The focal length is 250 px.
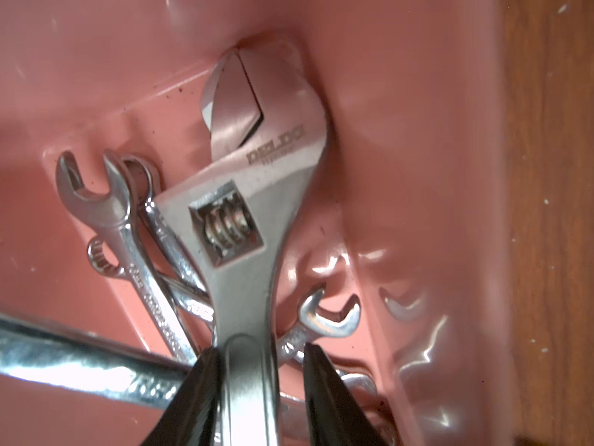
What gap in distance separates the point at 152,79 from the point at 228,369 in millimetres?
107

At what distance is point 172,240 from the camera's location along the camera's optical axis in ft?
0.385

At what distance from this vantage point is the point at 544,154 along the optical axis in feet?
0.366

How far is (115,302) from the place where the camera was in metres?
0.132

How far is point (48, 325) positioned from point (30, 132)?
3.47 inches

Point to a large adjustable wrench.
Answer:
(247, 246)

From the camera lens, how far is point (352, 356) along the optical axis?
5.72 inches

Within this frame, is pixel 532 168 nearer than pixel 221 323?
No

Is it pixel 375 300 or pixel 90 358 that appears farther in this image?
pixel 375 300

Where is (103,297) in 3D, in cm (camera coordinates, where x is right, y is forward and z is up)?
(-10.8, 12.7, -3.9)

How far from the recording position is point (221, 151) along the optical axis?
82 millimetres

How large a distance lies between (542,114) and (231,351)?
139 mm

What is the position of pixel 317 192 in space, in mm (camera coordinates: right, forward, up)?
(8, 114, 13)

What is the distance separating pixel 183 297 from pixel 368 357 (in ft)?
0.347

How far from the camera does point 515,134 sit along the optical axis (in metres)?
0.109

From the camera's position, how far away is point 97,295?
0.124 m

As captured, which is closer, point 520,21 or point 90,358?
point 90,358

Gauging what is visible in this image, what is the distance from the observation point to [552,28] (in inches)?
3.86
